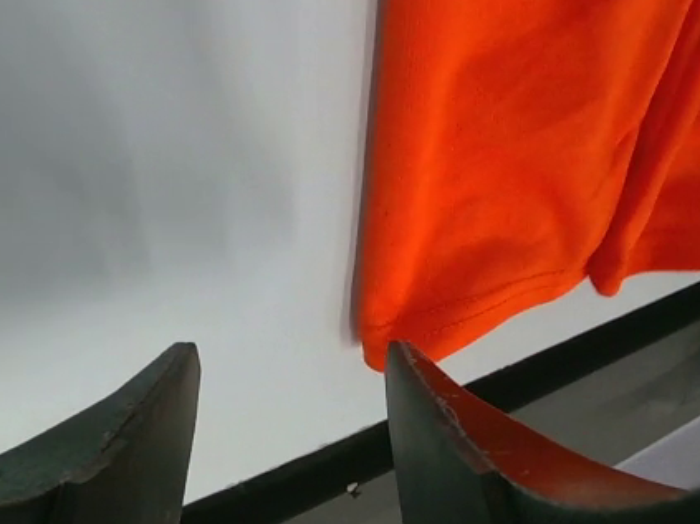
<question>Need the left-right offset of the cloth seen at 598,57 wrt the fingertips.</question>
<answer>right by 9.1 centimetres</answer>
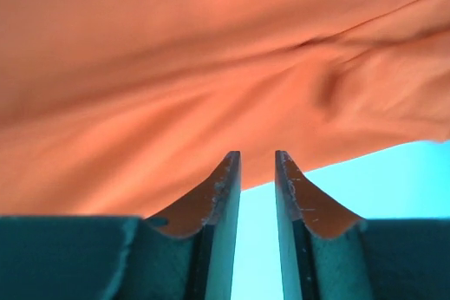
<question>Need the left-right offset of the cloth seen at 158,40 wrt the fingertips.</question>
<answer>left by 6.4 centimetres</answer>
